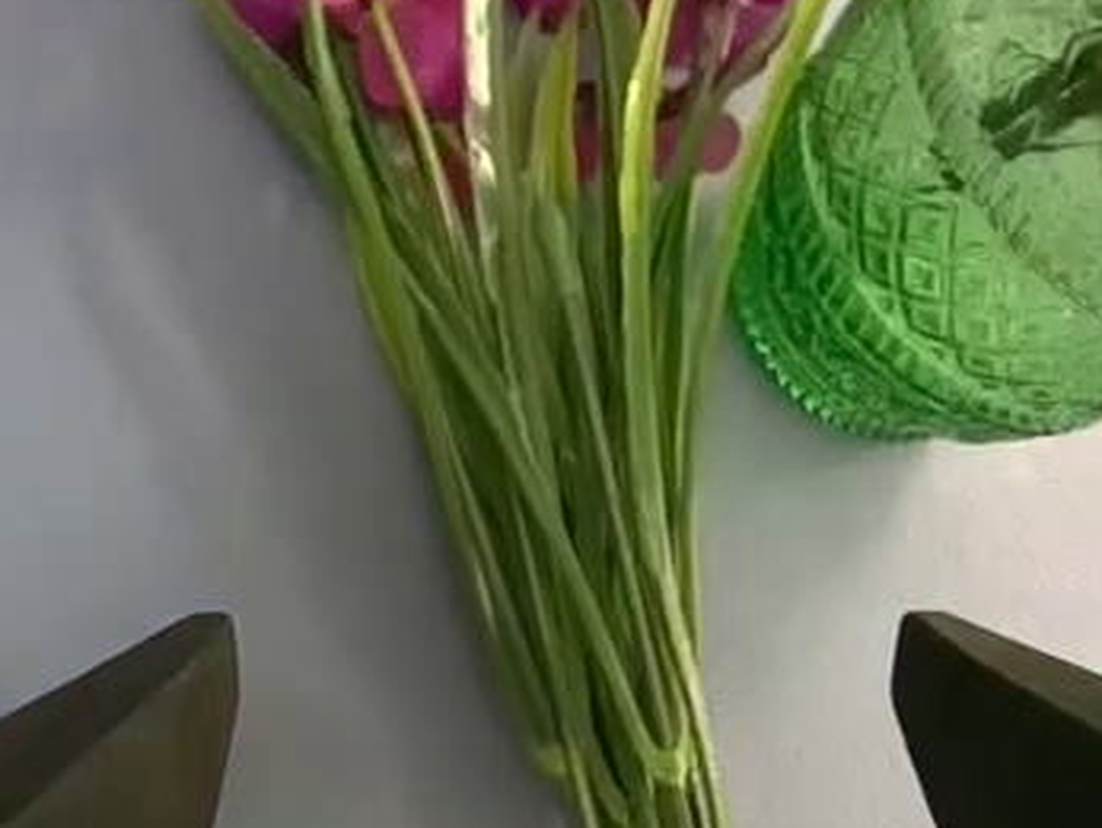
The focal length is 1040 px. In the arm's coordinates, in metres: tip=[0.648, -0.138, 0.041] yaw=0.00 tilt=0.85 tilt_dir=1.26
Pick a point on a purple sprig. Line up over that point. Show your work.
Purple sprig: pixel (549, 469)
Going straight down, the gripper lands at: (516, 711)
Error right in the picture ≈ 0.000 m
Error up in the picture ≈ 0.029 m
Picture right, in the arm's axes = (cos(yaw), sin(yaw)) = (cos(0.00), sin(0.00)) = (1.000, 0.000)
Picture up, in the arm's axes = (-sin(yaw), cos(yaw)) = (0.000, 1.000)
Move = error right × picture right + error up × picture up = 0.000 × (1.000, 0.000) + 0.029 × (0.000, 1.000) = (0.000, 0.029) m
New position = tip + move = (0.648, -0.138) + (0.000, 0.029) = (0.648, -0.109) m
Length of the move = √(0.000² + 0.029²) = 0.029 m
Lined up before moving (within 0.02 m)? 0.029 ≥ 0.02, so no
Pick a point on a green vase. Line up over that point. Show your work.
Green vase: pixel (1074, 170)
Going straight down, the gripper lands at: (516, 711)
Error right in the picture ≈ 0.050 m
Error up in the picture ≈ 0.056 m
Picture right, in the arm's axes = (cos(yaw), sin(yaw)) = (cos(0.00), sin(0.00)) = (1.000, 0.000)
Picture up, in the arm's axes = (-sin(yaw), cos(yaw)) = (0.000, 1.000)
Move = error right × picture right + error up × picture up = 0.050 × (1.000, 0.000) + 0.056 × (0.000, 1.000) = (0.050, 0.056) m
New position = tip + move = (0.648, -0.138) + (0.050, 0.056) = (0.698, -0.082) m
Length of the move = √(0.050² + 0.056²) = 0.075 m
Lined up before moving (within 0.02 m)? 0.075 ≥ 0.02, so no
